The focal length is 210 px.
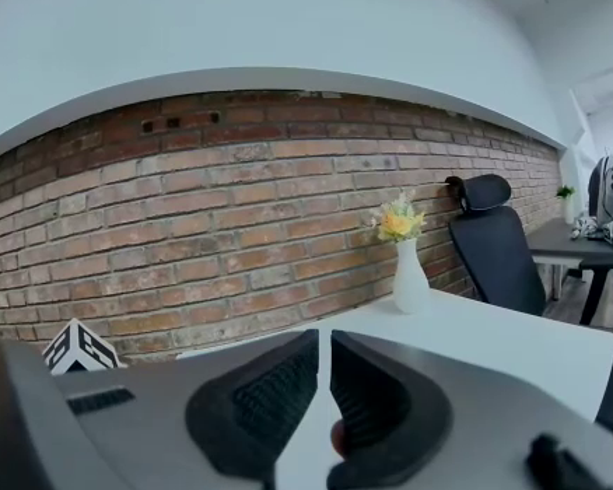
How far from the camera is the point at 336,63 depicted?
1.487ft

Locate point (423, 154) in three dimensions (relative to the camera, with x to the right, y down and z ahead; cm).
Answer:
(45.9, -35.3, 71.6)

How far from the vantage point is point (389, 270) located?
69.2 cm

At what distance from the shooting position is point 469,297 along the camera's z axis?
82.3cm

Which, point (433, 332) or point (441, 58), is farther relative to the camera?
point (441, 58)

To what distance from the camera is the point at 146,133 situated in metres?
0.476

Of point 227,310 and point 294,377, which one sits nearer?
point 294,377

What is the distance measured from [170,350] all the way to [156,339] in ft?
0.163

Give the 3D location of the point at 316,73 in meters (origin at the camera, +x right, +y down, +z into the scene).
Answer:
(0.021, -0.456, 0.462)

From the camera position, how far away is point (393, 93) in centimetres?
57.6

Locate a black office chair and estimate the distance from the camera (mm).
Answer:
(494, 247), 614 mm

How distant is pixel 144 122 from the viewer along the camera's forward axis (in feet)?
1.545

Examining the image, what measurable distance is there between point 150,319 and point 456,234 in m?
0.958

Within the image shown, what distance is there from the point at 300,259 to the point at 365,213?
25.8 centimetres

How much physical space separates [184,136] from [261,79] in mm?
263

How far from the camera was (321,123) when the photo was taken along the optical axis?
0.603 m

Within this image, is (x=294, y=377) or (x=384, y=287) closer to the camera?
(x=294, y=377)

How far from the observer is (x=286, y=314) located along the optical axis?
1.989 feet
